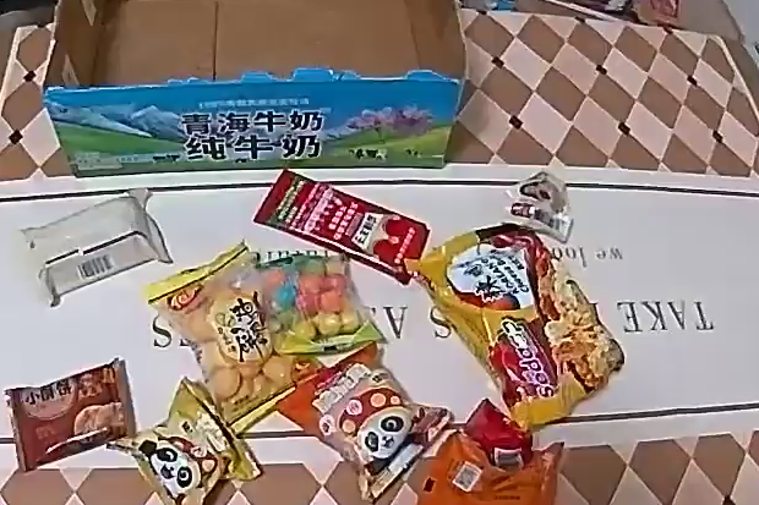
With y measured upward from the image's bottom edge, which of the brown packet @ (69,416) or the white pack comes first when sorting by y ascending?
the brown packet
Someone faces the lens and wants the white pack. Starting from the red sachet @ (338,220), which way should they reach, their left or right?
right
If the picture were mirrored horizontally, on which side of the orange packet @ (491,483) would the white pack show up, right or left?
right
With x increasing to the right across the image, is the x-coordinate of the red sachet @ (338,220) less than that of the brown packet @ (69,416)?
no
Does moving the orange packet @ (491,483) a short way to the right in the image take it farther from the brown packet @ (69,416)?
yes
If you read the photo like a line of English text, does the large yellow bag @ (522,306) come before or after the middle?
after
